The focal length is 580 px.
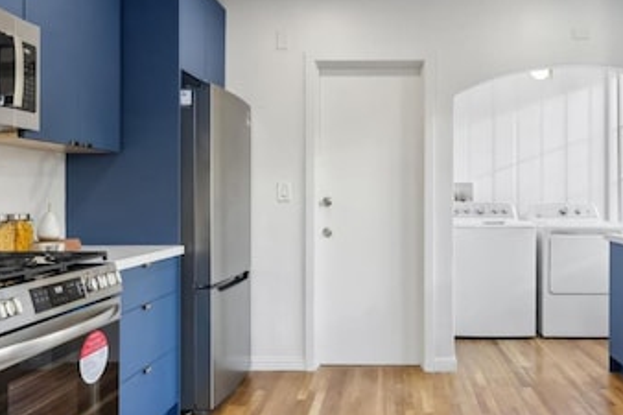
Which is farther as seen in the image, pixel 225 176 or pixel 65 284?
pixel 225 176

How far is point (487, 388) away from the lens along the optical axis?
3.33 meters

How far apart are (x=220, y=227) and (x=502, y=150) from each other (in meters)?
3.20

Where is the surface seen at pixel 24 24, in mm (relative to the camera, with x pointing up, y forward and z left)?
(666, 2220, 1020)

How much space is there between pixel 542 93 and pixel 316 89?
8.68ft

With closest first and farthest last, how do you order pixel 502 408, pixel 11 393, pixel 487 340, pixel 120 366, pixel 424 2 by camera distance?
pixel 11 393 → pixel 120 366 → pixel 502 408 → pixel 424 2 → pixel 487 340

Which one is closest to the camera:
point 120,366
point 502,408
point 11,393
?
point 11,393

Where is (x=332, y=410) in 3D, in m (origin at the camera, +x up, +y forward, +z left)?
(-1.06, 3.11, -0.13)

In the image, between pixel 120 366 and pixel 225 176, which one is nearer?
pixel 120 366

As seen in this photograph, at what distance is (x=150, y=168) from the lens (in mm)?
3041

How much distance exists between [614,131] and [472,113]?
1.33 meters

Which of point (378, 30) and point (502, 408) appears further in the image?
point (378, 30)

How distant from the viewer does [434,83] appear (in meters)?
3.64

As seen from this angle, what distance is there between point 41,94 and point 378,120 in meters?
2.06

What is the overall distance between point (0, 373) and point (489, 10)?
10.7 ft

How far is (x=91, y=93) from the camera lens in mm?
2770

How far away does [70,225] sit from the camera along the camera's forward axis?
3.12m

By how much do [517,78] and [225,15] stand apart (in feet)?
9.46

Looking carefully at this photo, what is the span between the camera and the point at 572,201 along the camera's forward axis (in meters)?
5.13

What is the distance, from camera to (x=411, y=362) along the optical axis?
3.84 m

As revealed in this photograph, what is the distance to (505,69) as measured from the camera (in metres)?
3.59

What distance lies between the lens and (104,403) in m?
2.19

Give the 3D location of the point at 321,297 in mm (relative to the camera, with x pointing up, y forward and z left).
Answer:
(-599, 3932, -86)
